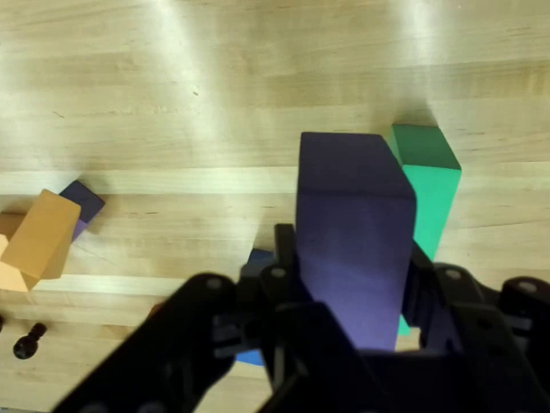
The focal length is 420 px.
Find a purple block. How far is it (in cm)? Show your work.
Location: (355, 199)
Edges: (296, 237), (412, 244)
Apparent size = √((412 − 296)² + (244 − 237)²) = 116 px
Physical size ≈ 3.7 cm
Distance = focal length × physical size ÷ apparent size = 420 × 3.7 ÷ 116 = 13.4 cm
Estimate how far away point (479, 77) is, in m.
0.302
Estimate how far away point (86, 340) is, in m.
0.540
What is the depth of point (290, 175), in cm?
36.8
